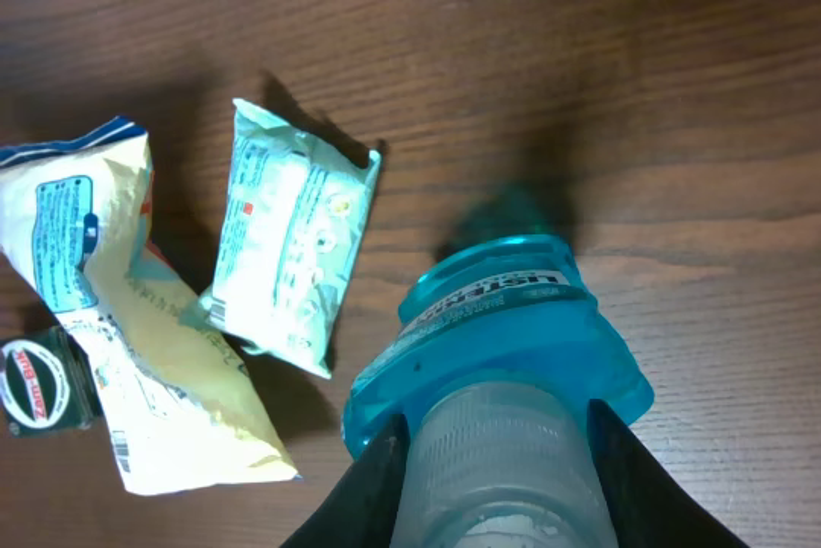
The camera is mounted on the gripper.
Is the snack bag at (193, 436) to the right of the small green square Zam-Buk tin at (49, 396) or to the left of it, in the image? Answer: right
Along the gripper's pointing axis, does a displacement of 20 cm bring the fingertips beyond the plane level with the snack bag at (193, 436)? Answer: yep
Would a 20 cm advance along the gripper axis move the fingertips beyond the level of the small green square Zam-Buk tin at (49, 396)? Answer: yep
